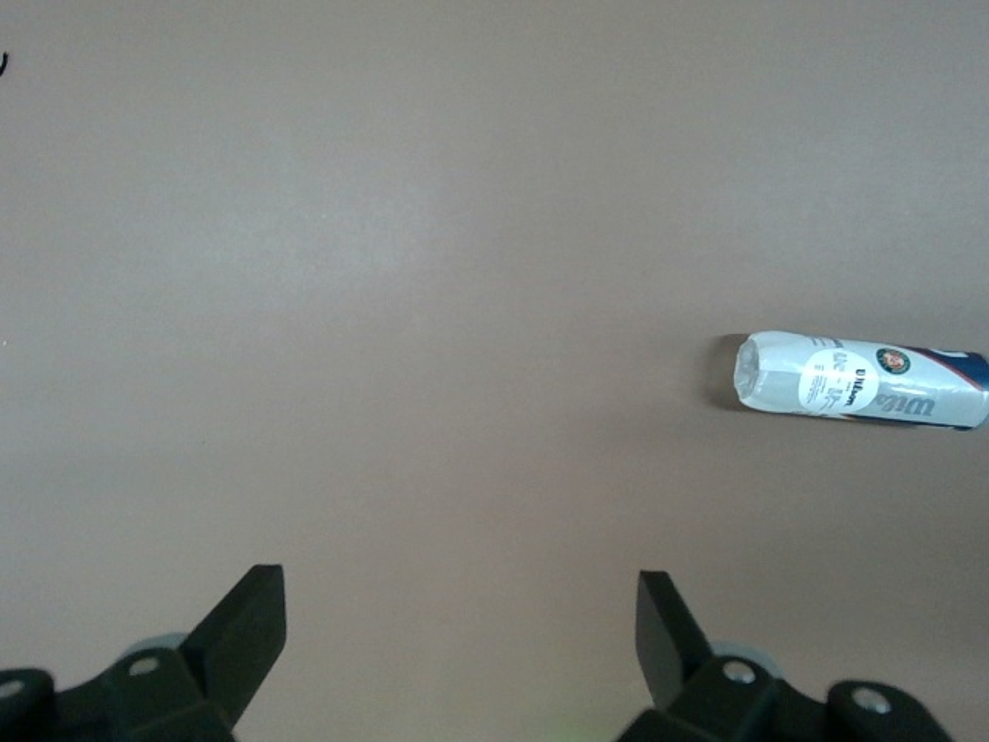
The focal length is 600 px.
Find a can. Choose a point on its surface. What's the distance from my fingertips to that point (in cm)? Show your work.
Where the fingertips would meet: pixel (461, 604), depth ≈ 16.4 cm
Can: pixel (788, 371), depth ≈ 52.9 cm
Ahead = object depth - fingertip depth = 52.9 - 16.4 = 36.5 cm
Right of the fingertips ≈ 26.7 cm
Down from the fingertips ≈ -6.7 cm
Total distance = √(ahead² + right² + down²) = √(36.5² + 26.7² + (-6.7)²) = 45.7 cm
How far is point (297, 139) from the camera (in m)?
0.58
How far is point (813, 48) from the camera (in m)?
0.55
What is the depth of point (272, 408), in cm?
62.7
